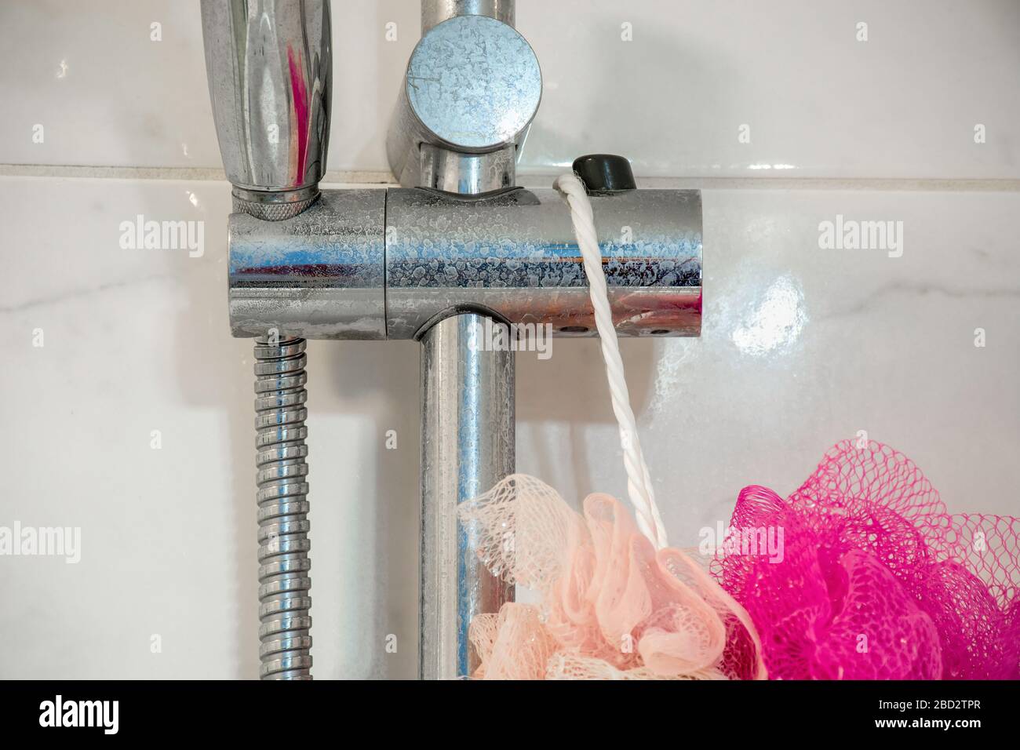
Q1. The flexible metal shower hose: how wide in centimetres? Digits only.
A1. 1.4

Q2. What size is the white twisted cord along its longest edge in centimetres? Digits only.
A2. 10.3

Q3. Any idea how far the pink mesh loofah seen at column 599, row 597 is from the flexible metal shower hose seen at column 282, row 510 in centimetres? Digits only.
A3. 12.8

